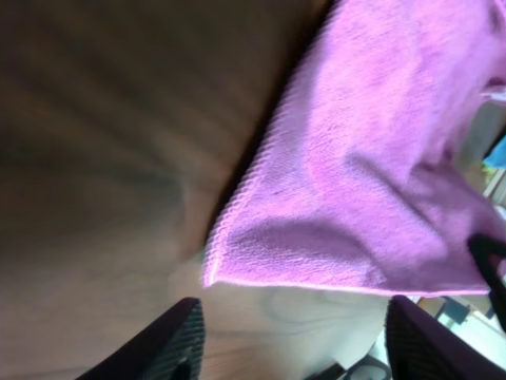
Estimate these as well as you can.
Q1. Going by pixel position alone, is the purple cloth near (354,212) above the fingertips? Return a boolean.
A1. true

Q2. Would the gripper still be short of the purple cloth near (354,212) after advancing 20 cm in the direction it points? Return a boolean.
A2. false

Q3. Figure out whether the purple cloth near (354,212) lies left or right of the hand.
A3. right

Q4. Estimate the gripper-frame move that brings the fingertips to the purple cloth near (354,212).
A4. right: 3.8 cm, then down: 2.5 cm, then forward: 9.9 cm

